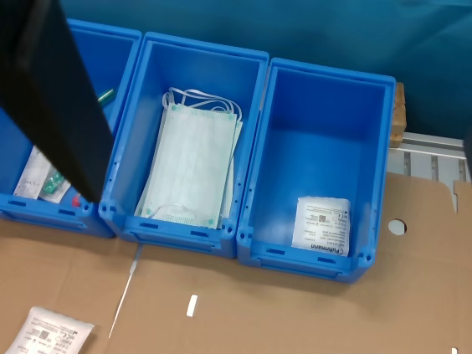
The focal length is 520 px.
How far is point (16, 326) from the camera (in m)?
0.594
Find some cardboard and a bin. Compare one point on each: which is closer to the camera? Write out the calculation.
Cardboard: pixel (269, 335), depth: about 60.6 cm
Bin: pixel (322, 140), depth: about 72.9 cm
Depths: 60.6 < 72.9
Answer: cardboard
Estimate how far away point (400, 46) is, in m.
0.752
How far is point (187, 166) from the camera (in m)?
0.674
